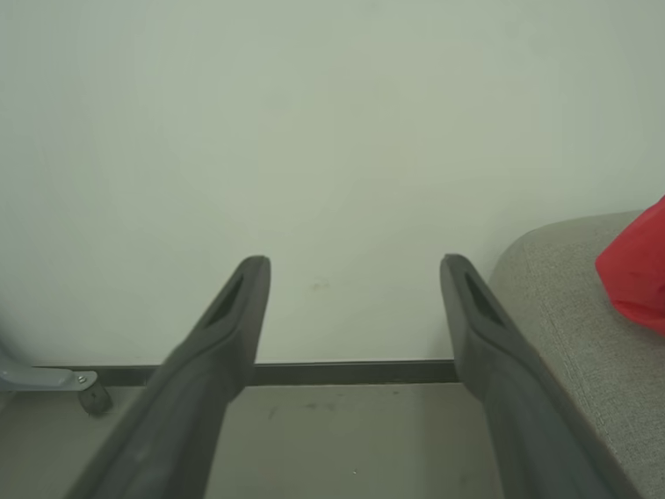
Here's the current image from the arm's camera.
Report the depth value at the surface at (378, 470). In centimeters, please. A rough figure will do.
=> It's roughly 61 cm from the lens.
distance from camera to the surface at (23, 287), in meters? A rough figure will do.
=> Close to 0.76 m.
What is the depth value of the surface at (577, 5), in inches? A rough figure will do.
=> 16 in or so.
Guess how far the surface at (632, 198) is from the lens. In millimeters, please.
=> I'd estimate 501 mm.
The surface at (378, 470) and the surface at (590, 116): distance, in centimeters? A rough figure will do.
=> About 54 cm.
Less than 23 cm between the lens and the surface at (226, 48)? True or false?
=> false
